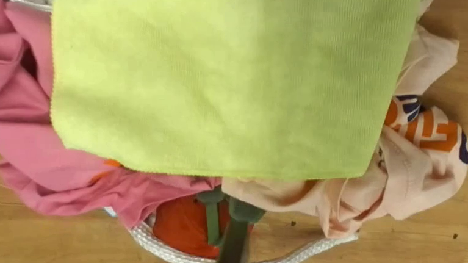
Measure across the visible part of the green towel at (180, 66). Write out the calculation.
Actual size: about 22.9 cm
Opposite edges: (54, 66), (400, 66)
Size in the image = 400 - 54 = 346 px
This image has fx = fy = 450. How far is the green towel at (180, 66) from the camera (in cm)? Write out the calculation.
Distance from the camera = focal length * actual size / size in the image = 450 * 22.9 / 346 = 29.8 cm
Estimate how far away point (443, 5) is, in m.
0.345
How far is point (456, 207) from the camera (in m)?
0.431
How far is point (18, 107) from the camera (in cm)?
32.5
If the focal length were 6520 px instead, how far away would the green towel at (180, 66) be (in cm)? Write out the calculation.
Distance from the camera = focal length * actual size / size in the image = 6520 * 22.9 / 346 = 431.5 cm
